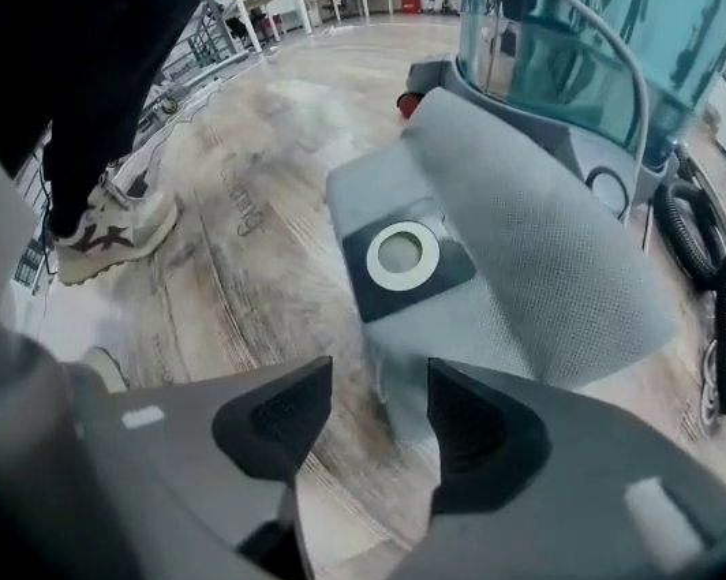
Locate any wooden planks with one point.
(244, 234)
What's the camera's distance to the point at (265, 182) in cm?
27.0
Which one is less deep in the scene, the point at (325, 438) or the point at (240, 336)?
point at (325, 438)
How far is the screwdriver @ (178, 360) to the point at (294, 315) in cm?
screwdriver not visible
